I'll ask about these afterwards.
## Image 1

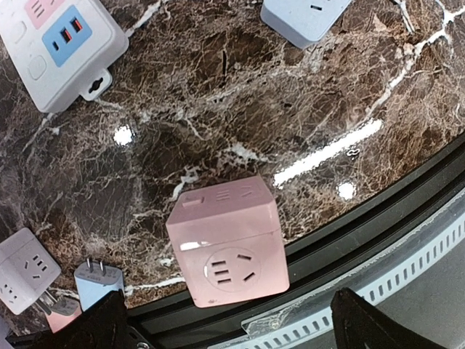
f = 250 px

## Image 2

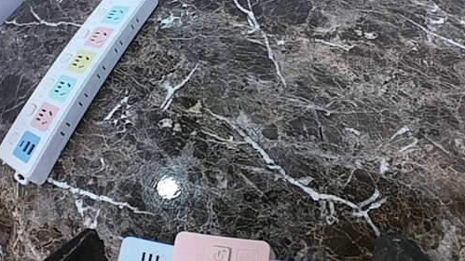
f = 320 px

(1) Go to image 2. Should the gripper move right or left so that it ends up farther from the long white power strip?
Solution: right
